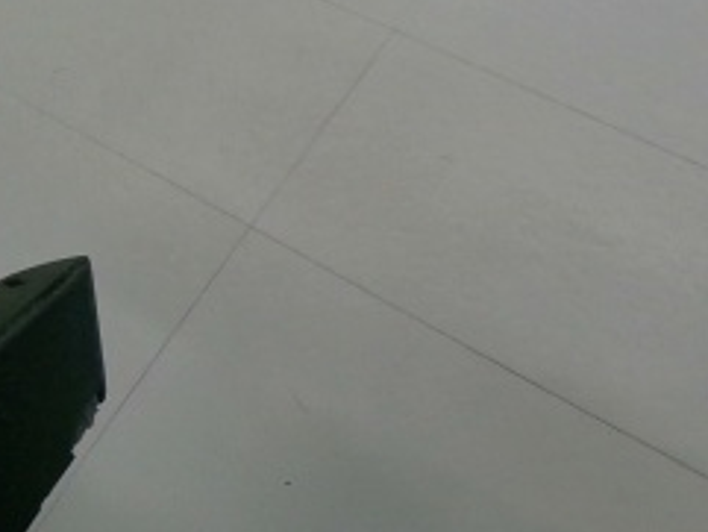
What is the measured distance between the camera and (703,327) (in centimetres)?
19.1

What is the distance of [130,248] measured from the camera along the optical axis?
20.2cm

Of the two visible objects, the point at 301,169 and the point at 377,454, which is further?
the point at 301,169

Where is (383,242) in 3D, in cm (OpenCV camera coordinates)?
(0.9, -0.8, 20.2)

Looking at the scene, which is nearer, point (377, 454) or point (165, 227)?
point (377, 454)

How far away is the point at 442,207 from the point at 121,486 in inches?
4.95

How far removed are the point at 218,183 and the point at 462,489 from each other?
0.395 ft

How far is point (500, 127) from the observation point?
0.715ft

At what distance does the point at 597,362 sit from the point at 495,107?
9.3cm

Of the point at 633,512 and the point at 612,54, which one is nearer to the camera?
the point at 633,512

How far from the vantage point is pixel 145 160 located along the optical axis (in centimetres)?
21.4

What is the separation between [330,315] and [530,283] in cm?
6.2

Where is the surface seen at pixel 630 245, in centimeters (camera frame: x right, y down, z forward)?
(8.7, -0.7, 20.1)

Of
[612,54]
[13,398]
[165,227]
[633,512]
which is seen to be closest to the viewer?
[13,398]

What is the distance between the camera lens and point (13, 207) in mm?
208

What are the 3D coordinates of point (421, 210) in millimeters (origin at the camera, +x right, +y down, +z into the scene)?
(22, -18, 206)

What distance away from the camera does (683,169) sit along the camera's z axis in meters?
0.211

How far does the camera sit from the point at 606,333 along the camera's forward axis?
191 millimetres

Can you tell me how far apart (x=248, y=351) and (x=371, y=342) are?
0.120 feet

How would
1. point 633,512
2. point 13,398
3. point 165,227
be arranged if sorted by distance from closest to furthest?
point 13,398, point 633,512, point 165,227

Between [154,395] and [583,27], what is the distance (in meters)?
0.196

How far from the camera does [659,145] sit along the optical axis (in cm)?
21.5

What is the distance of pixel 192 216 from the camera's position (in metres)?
0.206
